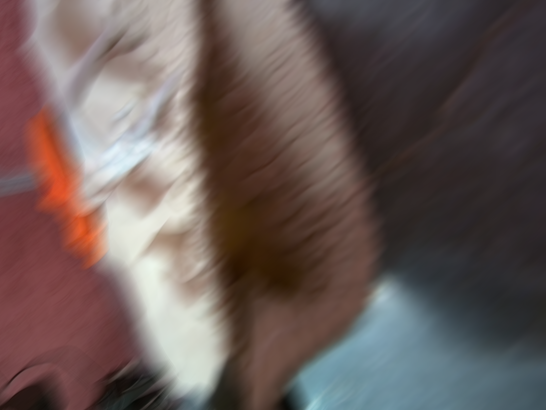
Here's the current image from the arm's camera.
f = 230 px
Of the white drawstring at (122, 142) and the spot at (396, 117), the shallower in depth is the spot at (396, 117).
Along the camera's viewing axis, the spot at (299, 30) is 76 millimeters out.
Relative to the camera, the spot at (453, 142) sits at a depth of 67 millimeters.
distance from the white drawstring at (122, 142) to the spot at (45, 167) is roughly 640 millimeters
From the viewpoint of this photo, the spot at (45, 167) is 518 millimeters away.
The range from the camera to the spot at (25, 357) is 563 millimeters.
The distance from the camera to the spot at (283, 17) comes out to 76 millimeters.
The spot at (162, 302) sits 150 millimeters from the camera.
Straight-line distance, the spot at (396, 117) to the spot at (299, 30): 40 millimeters.
